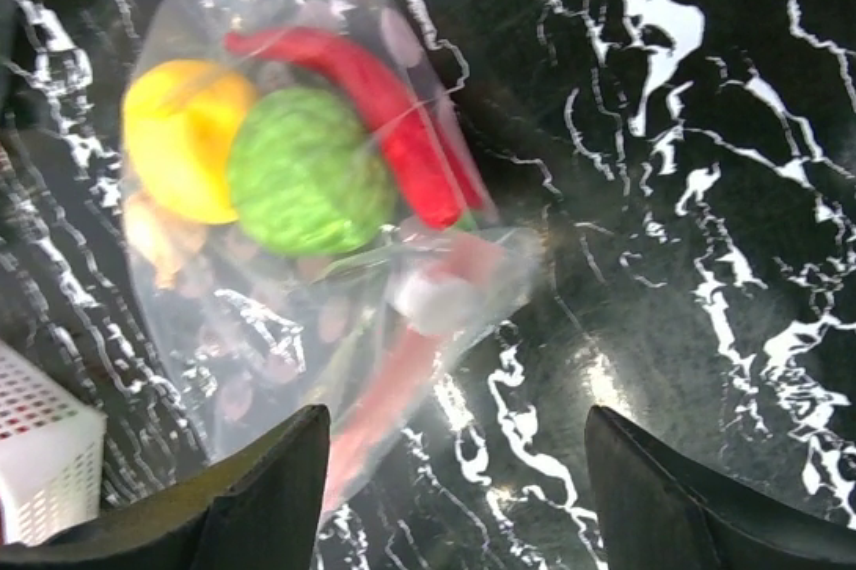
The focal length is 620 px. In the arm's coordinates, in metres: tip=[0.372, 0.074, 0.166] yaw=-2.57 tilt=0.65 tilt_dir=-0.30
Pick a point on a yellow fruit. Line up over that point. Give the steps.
Yellow fruit: at (186, 107)
Spot straight below the gripper: (611, 264)
Error right in the picture ~ -0.180 m
Error up in the picture ~ 0.068 m
Picture right, in the arm's axes = (cos(yaw), sin(yaw)) = (cos(-2.57), sin(-2.57)) = (-0.841, -0.541)
Picture up, in the arm's axes = (-sin(yaw), cos(yaw)) = (0.541, -0.841)
Move = error right * picture right + error up * picture up = -0.180 * (-0.841, -0.541) + 0.068 * (0.541, -0.841) = (0.188, 0.040) m
New position = tip + move = (0.372, 0.074) + (0.188, 0.040) = (0.560, 0.114) m
Length of the move = sqrt(0.188**2 + 0.040**2) = 0.192 m
Lined up before the move (within 0.02 m)? 0.192 >= 0.02, so no
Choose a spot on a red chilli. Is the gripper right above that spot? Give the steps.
Red chilli: at (434, 181)
Spot straight below the gripper: (611, 264)
Error right in the picture ~ -0.068 m
Error up in the picture ~ 0.038 m
Picture right, in the arm's axes = (cos(yaw), sin(yaw)) = (cos(-2.57), sin(-2.57)) = (-0.841, -0.541)
Picture up, in the arm's axes = (-sin(yaw), cos(yaw)) = (0.541, -0.841)
Move = error right * picture right + error up * picture up = -0.068 * (-0.841, -0.541) + 0.038 * (0.541, -0.841) = (0.078, 0.005) m
New position = tip + move = (0.372, 0.074) + (0.078, 0.005) = (0.450, 0.079) m
Length of the move = sqrt(0.078**2 + 0.005**2) = 0.078 m
Lined up (within 0.02 m)? 0.078 >= 0.02, so no
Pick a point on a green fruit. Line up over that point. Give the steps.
Green fruit: at (308, 176)
Spot straight below the gripper: (611, 264)
Error right in the picture ~ -0.111 m
Error up in the picture ~ 0.042 m
Picture right, in the arm's axes = (cos(yaw), sin(yaw)) = (cos(-2.57), sin(-2.57)) = (-0.841, -0.541)
Picture up, in the arm's axes = (-sin(yaw), cos(yaw)) = (0.541, -0.841)
Move = error right * picture right + error up * picture up = -0.111 * (-0.841, -0.541) + 0.042 * (0.541, -0.841) = (0.116, 0.025) m
New position = tip + move = (0.372, 0.074) + (0.116, 0.025) = (0.488, 0.099) m
Length of the move = sqrt(0.116**2 + 0.025**2) = 0.119 m
Lined up before the move (within 0.02 m)? 0.119 >= 0.02, so no
